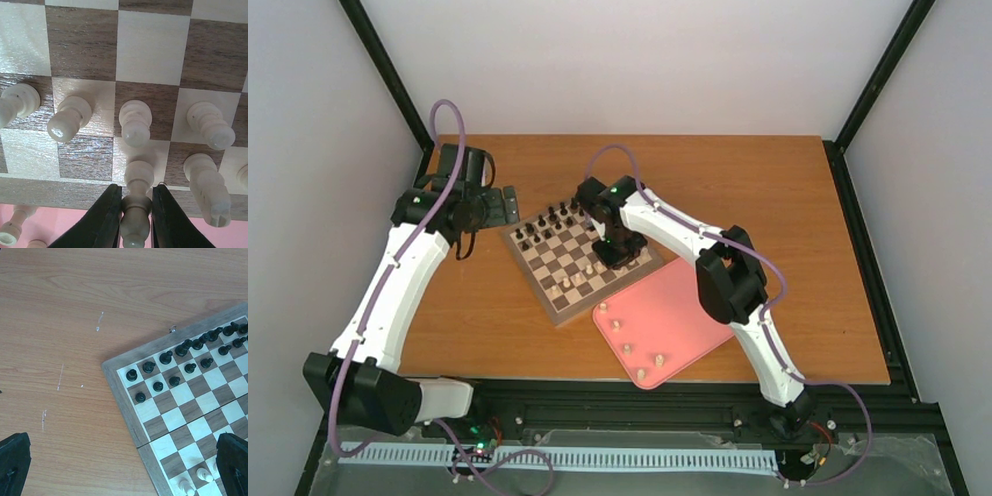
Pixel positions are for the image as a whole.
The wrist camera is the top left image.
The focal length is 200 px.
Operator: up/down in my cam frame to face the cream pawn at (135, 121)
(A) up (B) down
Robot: A
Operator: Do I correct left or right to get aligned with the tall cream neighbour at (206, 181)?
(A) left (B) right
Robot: B
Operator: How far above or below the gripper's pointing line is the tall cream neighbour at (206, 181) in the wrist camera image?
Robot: up: 9 mm
